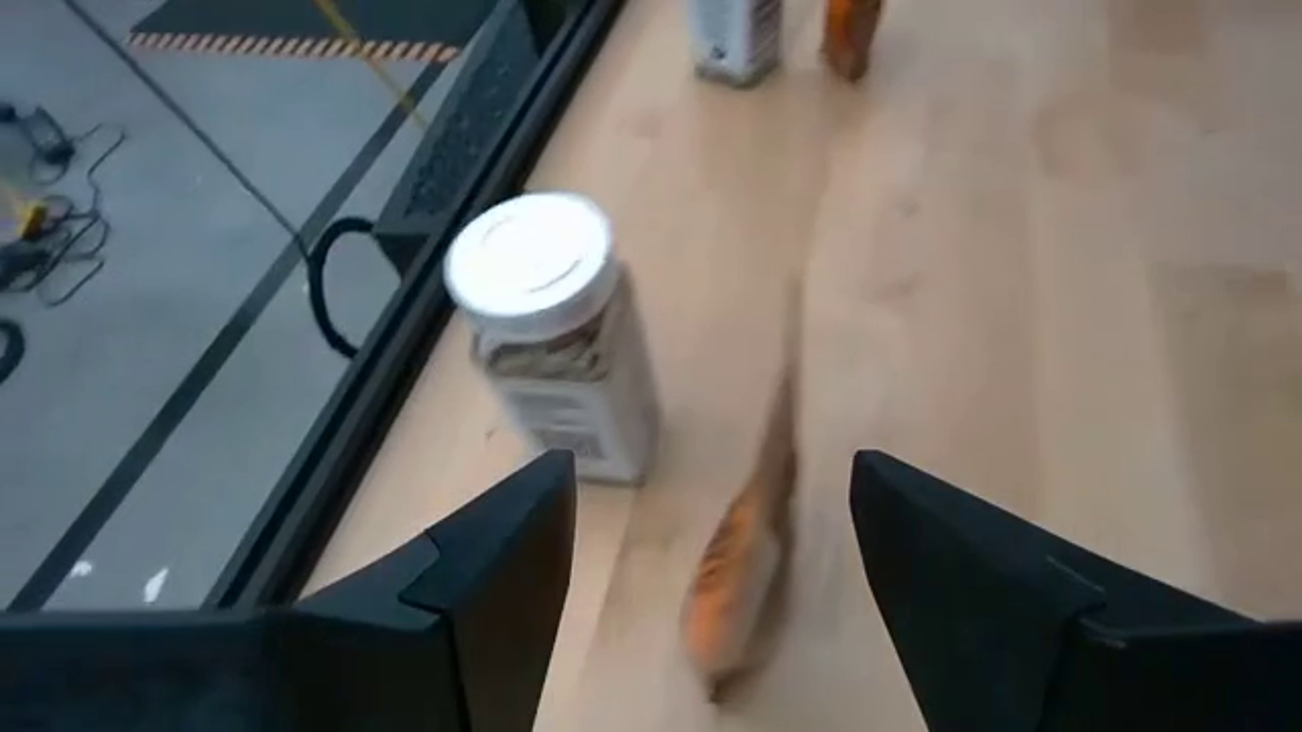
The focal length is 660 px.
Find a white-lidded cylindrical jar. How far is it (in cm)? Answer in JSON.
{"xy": [540, 285], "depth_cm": 17.0}
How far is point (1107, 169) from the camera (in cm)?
31.0
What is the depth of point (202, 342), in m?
1.518
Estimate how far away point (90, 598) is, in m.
1.182
